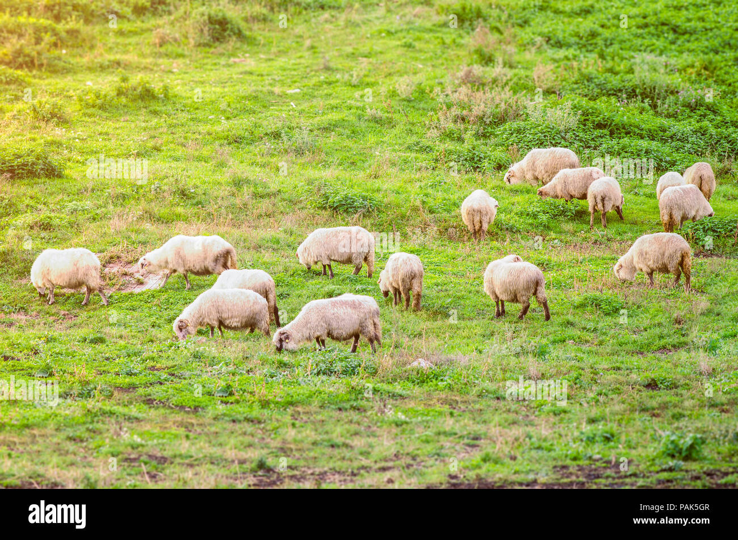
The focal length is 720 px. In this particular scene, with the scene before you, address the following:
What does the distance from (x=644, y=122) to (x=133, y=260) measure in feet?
53.8

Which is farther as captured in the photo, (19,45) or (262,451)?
(19,45)

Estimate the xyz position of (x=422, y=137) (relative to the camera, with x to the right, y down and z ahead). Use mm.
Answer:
(1682, -4210, 22844)

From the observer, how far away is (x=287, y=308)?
1353cm

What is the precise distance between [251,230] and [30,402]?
886cm

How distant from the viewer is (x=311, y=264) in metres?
15.5

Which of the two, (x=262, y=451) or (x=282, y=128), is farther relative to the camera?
(x=282, y=128)

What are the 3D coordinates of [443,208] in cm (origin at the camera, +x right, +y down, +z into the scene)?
(191, -157, 1848)

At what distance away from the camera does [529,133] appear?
73.2 feet

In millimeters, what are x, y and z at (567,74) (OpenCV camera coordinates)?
(7242, -7128, 26234)

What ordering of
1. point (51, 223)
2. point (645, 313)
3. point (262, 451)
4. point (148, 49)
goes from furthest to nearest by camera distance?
point (148, 49), point (51, 223), point (645, 313), point (262, 451)

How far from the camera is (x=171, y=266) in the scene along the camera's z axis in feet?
48.6

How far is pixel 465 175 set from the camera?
813 inches

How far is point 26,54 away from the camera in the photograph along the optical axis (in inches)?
993

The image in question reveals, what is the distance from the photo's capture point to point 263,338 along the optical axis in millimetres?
11984

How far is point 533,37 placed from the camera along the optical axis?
30406mm

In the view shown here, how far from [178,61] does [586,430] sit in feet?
79.3

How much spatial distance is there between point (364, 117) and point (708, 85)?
1271 cm

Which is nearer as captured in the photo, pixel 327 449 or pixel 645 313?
pixel 327 449

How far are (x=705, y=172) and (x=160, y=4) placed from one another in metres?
23.5

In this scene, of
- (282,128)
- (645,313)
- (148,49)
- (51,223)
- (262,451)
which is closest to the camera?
(262,451)

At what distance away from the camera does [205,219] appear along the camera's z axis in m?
17.8
